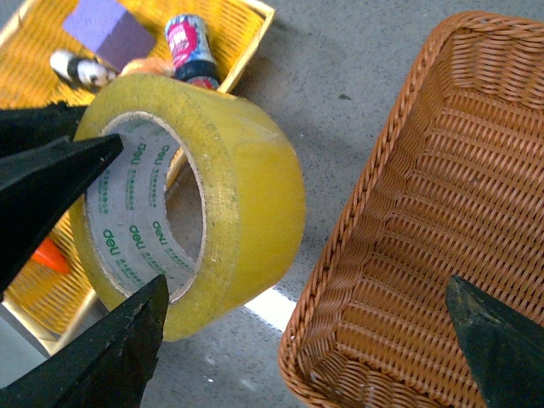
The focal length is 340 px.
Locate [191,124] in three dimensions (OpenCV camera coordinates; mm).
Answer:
(-29, -30, 120)

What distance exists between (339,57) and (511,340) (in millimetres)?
347

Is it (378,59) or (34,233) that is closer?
(34,233)

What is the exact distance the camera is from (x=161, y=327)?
0.094 metres

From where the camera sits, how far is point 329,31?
0.372 meters

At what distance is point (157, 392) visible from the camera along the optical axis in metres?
0.339

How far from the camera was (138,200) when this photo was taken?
0.590 ft

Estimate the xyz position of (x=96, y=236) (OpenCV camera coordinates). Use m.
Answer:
(-0.085, 0.014, 0.162)

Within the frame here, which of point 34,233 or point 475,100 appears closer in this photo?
point 34,233

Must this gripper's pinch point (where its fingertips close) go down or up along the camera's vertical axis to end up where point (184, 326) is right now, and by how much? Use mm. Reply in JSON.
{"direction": "down", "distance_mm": 25}

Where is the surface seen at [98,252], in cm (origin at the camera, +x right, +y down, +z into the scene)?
(-8.3, 2.1, 16.1)

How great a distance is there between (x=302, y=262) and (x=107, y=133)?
22.6cm

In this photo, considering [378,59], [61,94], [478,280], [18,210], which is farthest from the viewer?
[61,94]

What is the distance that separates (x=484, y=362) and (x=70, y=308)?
0.407 metres

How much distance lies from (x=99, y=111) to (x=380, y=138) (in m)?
0.210

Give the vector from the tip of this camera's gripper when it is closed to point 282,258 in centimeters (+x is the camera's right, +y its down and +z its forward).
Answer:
(-0.4, -0.1, 4.2)

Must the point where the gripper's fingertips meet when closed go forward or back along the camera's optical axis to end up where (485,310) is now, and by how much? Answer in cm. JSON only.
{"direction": "back", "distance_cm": 1.7}

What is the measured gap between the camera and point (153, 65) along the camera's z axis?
0.359m

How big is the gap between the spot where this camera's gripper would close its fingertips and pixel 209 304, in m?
0.043

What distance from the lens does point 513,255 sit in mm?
288

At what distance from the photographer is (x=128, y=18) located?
358 millimetres

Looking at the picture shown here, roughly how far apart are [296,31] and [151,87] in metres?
0.305

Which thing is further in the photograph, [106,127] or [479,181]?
[479,181]

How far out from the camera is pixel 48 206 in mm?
135

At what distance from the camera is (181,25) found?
338 millimetres

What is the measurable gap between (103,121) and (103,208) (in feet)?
0.144

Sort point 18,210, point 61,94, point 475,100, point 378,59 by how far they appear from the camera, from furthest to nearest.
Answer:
point 61,94 > point 378,59 > point 475,100 > point 18,210
